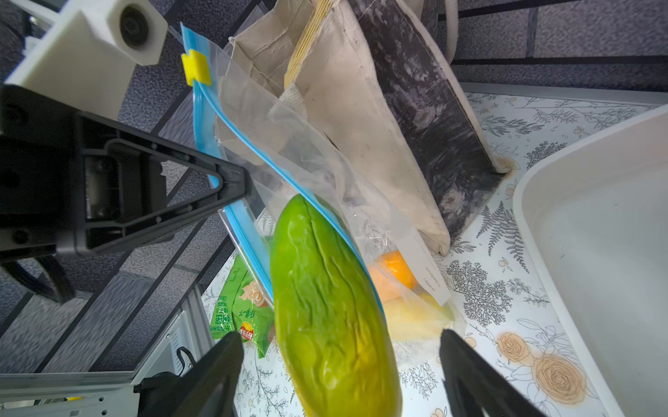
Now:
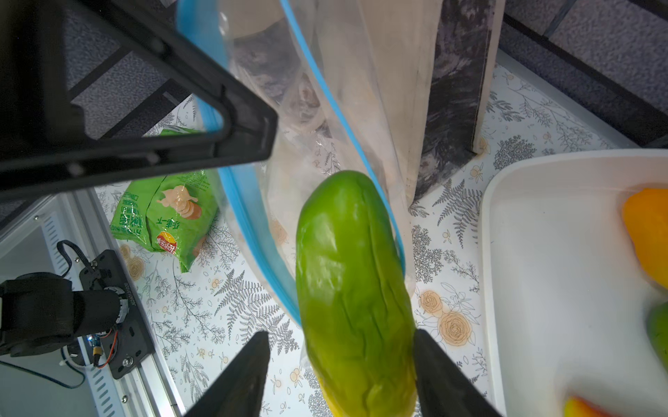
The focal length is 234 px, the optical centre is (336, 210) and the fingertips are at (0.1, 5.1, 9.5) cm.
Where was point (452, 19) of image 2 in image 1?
[412, 86]
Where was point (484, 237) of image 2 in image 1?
[530, 249]
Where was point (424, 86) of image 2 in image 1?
[398, 137]
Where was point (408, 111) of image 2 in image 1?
[400, 159]
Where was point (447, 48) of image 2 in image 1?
[419, 105]
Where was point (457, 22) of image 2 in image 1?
[417, 86]
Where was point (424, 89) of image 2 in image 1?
[400, 138]
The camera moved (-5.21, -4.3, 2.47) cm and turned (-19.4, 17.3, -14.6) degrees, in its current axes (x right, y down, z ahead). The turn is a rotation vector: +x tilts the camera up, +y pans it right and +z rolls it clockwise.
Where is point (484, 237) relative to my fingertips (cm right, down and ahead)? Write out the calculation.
In image 1: (530, 249)
Lens distortion: small
Without the rotation = (530, 249) rotated by (19.4, -17.3, 14.6) degrees = (426, 201)
Parallax in x = 426 - 484 = -58 px
Pixels from centre = 426 - 336 = 90 px
Depth = (focal length * move right - pixels from centre * move ahead) / parallax = (234 * (-5.21) - 90 * 2.47) / (-58) = (-1219.14 - 222.3) / (-58) = -1441.44 / (-58) = 24.9 cm
Right of the camera ~ 15.7 cm
Down from the camera ~ 2.7 cm
Offset = (right, down, depth) - fingertips = (15.7, 2.7, 24.9) - (0.1, 5.1, 9.5) = (15.6, -2.4, 15.4) cm
Between the fingers? no
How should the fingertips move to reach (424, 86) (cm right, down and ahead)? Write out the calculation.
In image 1: (398, 137)
Lens distortion: small
Without the rotation = (398, 137) rotated by (19.4, -17.3, 14.6) degrees = (359, 55)
Parallax in x = 359 - 424 = -65 px
Pixels from centre = 359 - 336 = 23 px
Depth = (focal length * move right - pixels from centre * move ahead) / parallax = (234 * (-5.21) - 23 * 2.47) / (-65) = (-1219.14 - 56.81) / (-65) = -1275.95 / (-65) = 19.6 cm
Right of the camera ~ 7.3 cm
Down from the camera ~ -9.7 cm
Offset = (right, down, depth) - fingertips = (7.3, -9.7, 19.6) - (0.1, 5.1, 9.5) = (7.2, -14.8, 10.1) cm
Between the fingers? no
